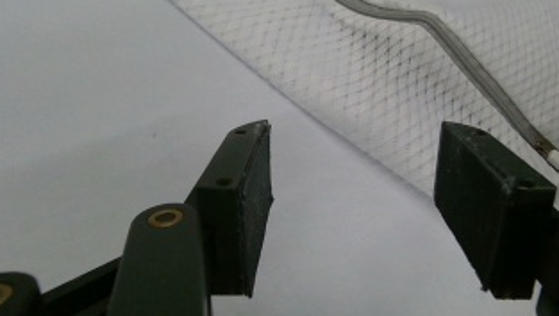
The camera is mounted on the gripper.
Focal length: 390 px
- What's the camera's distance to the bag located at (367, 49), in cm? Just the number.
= 20.7
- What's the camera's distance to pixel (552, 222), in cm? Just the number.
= 7.0
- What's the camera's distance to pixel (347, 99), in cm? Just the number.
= 19.0
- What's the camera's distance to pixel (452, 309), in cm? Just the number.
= 15.9
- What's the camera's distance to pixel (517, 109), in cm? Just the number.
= 20.6
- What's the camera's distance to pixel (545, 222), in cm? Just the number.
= 7.0
